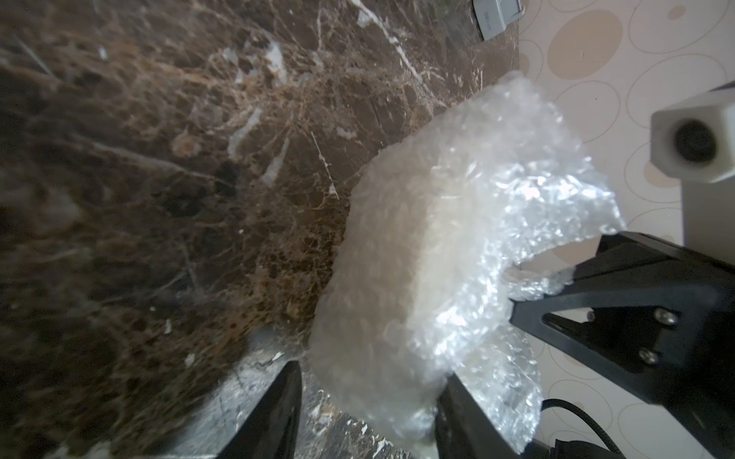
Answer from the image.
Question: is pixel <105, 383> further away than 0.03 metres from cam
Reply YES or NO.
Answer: YES

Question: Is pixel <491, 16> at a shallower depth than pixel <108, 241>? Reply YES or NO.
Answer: NO

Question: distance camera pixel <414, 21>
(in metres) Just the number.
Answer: 0.20

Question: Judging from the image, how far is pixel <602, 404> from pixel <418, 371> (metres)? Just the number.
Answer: 0.71

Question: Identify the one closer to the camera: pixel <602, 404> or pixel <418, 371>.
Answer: pixel <418, 371>

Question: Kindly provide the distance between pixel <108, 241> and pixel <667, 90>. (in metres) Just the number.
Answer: 0.70

